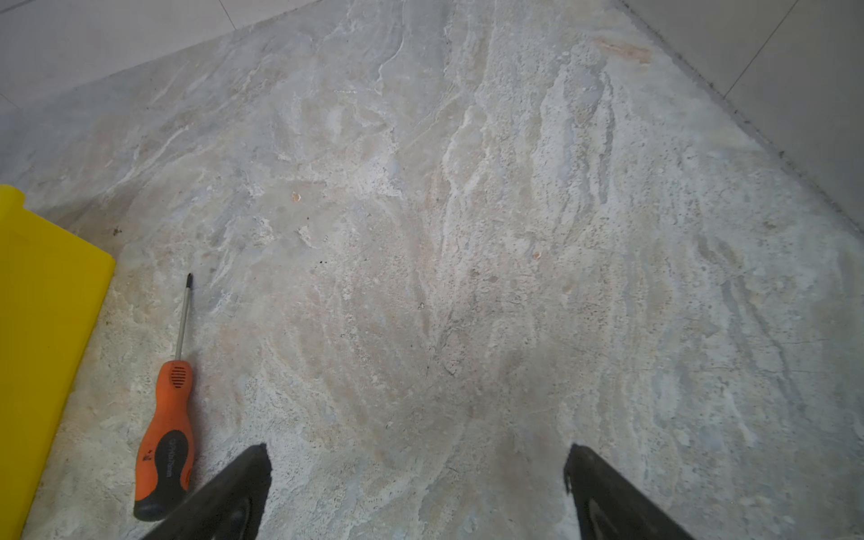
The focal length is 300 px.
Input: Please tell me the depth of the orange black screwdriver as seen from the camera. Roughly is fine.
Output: Around 168 millimeters.
